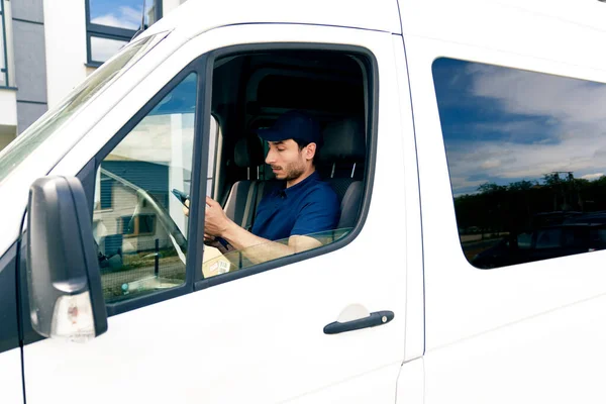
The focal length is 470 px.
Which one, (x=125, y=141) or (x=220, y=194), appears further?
(x=220, y=194)

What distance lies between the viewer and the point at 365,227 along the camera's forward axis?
156 cm

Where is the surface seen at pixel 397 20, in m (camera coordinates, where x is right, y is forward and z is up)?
(0.34, 1.68, 0.65)

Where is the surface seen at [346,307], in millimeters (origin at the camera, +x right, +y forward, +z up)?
(140, 1498, -336)

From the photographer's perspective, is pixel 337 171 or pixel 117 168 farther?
pixel 337 171

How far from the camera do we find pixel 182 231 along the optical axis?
141 cm

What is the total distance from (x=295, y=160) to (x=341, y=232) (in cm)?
83

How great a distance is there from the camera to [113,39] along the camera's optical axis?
7.28 metres

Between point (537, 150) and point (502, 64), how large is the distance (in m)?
0.39

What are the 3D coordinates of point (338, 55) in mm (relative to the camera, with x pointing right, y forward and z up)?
(129, 1688, 528)

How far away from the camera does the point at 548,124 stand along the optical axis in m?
1.95

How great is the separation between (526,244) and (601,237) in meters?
0.51

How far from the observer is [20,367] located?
1.11 metres

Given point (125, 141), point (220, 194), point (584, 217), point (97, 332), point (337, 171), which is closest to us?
point (97, 332)

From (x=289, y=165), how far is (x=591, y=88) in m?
1.43

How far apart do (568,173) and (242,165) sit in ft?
6.45

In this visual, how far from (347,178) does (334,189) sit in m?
0.09

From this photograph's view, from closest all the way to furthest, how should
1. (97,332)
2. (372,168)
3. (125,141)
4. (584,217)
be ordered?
(97,332) → (125,141) → (372,168) → (584,217)

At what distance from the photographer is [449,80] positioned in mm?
1744

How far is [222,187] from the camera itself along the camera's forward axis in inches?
130

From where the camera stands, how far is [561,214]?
2004 millimetres

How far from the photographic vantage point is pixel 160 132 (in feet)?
4.58

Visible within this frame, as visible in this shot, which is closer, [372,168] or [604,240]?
[372,168]
